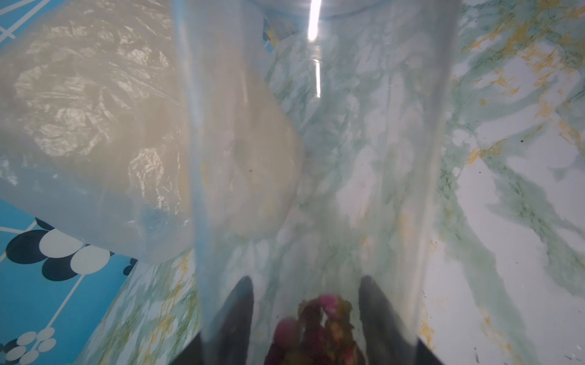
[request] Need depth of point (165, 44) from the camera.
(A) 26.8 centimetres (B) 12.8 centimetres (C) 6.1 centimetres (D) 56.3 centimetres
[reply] B
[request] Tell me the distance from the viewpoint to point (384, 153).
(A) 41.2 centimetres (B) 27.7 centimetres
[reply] B
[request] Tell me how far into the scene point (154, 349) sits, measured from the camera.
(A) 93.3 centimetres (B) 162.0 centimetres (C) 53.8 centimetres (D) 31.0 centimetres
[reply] D
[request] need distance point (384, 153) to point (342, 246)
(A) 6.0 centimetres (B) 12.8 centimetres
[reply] B
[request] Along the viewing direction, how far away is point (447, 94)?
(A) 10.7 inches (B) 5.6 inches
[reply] A
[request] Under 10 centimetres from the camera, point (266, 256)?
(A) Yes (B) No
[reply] B
